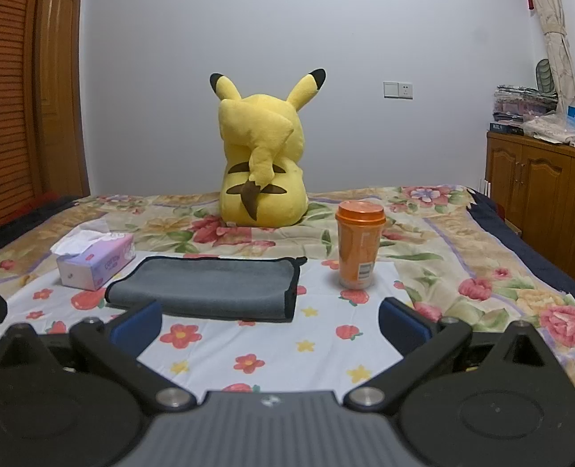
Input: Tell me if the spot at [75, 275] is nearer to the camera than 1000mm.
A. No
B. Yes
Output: B
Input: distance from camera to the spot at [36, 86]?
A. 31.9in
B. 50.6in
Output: A
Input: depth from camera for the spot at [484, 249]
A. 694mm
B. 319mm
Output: A
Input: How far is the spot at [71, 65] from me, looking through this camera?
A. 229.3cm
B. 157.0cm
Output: B
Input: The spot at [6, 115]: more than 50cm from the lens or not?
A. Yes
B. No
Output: A
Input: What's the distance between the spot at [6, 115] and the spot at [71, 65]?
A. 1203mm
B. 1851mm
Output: A
